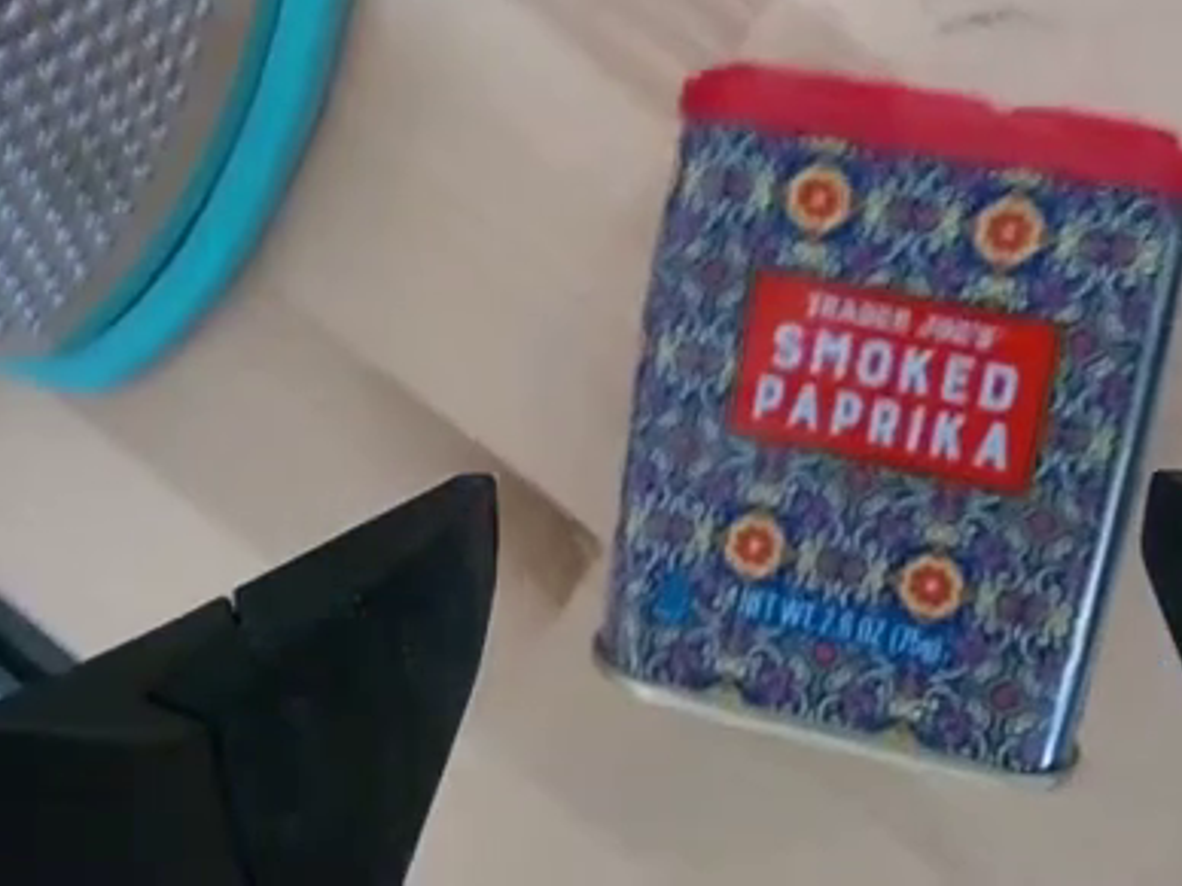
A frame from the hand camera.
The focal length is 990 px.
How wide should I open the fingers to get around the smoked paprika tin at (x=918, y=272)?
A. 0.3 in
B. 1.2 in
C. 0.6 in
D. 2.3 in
D. 2.3 in
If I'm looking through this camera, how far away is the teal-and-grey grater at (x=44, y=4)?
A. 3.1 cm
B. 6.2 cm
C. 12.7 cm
C. 12.7 cm
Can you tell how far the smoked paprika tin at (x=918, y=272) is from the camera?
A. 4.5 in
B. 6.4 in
A. 4.5 in
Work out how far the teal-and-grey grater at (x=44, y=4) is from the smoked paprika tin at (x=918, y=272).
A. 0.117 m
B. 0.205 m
A. 0.117 m
